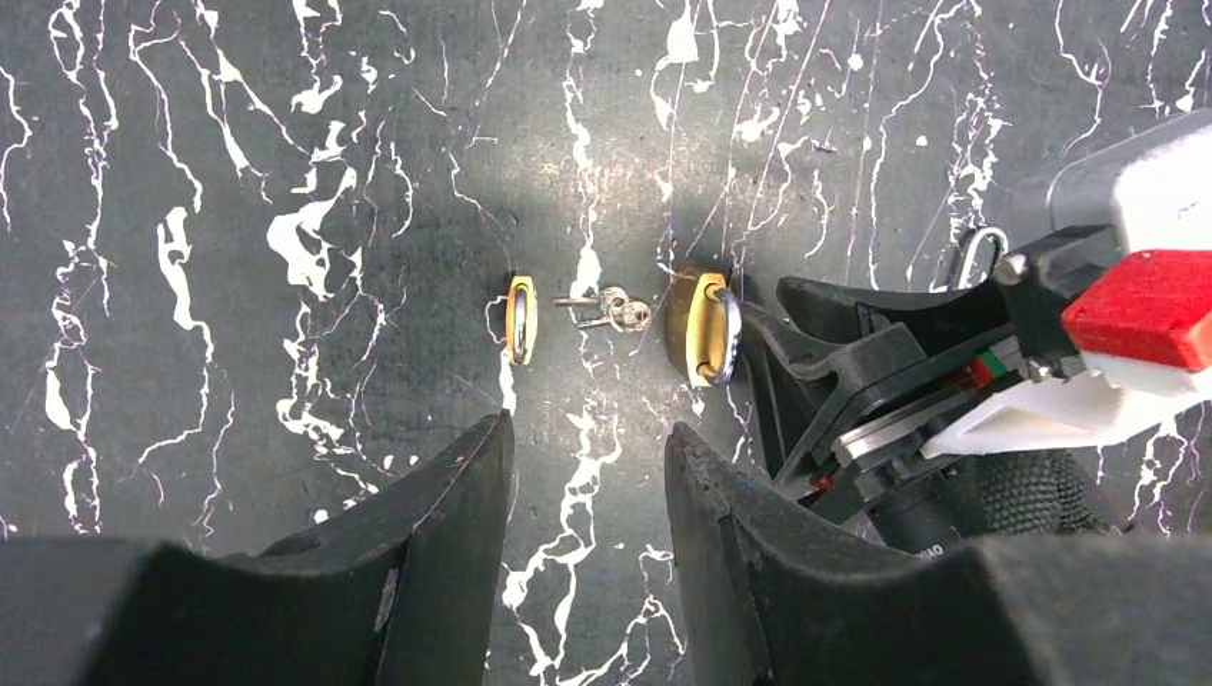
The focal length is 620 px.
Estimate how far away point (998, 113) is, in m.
0.287
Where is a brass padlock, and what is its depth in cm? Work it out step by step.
Location: (705, 306)
Opposite edges: (703, 270), (703, 386)
Size in the image = 386 - 270 = 116 px
Physical size ≈ 4.8 cm
Depth = focal length · physical size / size in the image = 620 · 4.8 / 116 = 25.7 cm
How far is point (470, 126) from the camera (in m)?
0.265
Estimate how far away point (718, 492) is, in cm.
9.2
